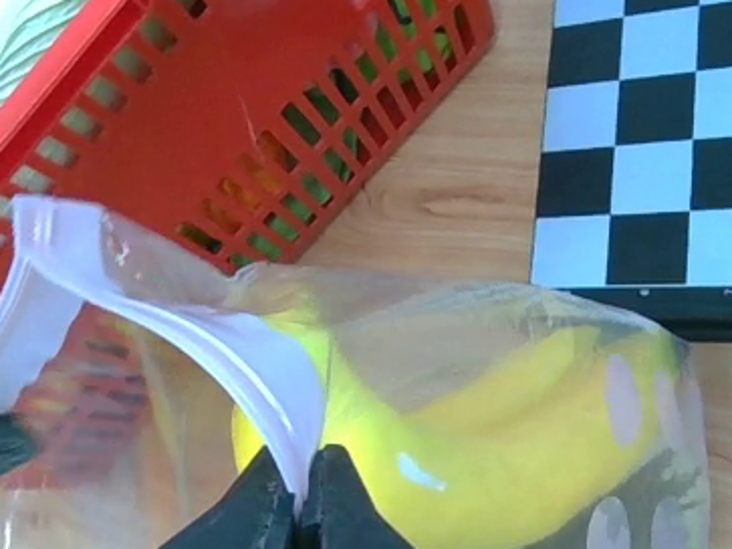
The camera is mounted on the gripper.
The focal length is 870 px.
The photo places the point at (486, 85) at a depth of 51.5 centimetres.
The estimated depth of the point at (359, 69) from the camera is 44.5 centimetres.
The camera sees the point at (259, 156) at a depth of 43.6 centimetres.
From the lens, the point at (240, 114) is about 40.7 centimetres away.
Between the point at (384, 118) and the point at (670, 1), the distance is 15.5 centimetres.
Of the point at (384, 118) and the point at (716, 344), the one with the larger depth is the point at (384, 118).
